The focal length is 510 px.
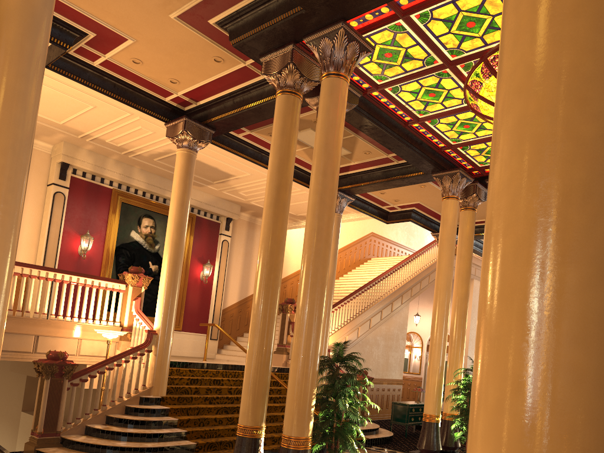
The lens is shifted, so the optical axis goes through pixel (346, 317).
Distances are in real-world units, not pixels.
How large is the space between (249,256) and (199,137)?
7.91m

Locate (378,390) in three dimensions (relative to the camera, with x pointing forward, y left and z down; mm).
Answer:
(16513, -1192, 2328)

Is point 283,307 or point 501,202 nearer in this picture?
point 501,202

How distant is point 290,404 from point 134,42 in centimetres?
583

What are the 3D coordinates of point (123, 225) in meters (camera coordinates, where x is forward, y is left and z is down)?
(13.46, 5.78, -2.42)

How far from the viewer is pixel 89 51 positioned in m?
7.84

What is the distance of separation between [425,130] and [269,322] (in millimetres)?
5102

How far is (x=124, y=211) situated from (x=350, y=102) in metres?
8.28

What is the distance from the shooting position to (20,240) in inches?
466

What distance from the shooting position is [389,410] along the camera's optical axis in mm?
17072

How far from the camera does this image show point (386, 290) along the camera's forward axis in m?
16.7

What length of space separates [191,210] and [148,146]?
339cm

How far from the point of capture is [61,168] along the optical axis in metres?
12.1

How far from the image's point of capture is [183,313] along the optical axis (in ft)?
48.8

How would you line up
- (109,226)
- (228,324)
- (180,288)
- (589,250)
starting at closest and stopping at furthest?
1. (589,250)
2. (109,226)
3. (180,288)
4. (228,324)

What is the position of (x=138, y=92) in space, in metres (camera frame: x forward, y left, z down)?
(8.89, 3.58, -3.91)

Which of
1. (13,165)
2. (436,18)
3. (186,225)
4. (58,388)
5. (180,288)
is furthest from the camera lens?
(180,288)

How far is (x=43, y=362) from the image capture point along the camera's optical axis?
7.53m

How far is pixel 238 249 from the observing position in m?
16.7

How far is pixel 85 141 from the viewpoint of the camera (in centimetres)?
1181

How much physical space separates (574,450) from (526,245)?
0.40m

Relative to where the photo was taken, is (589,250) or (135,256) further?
(135,256)

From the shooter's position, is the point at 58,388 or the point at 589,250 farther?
the point at 58,388
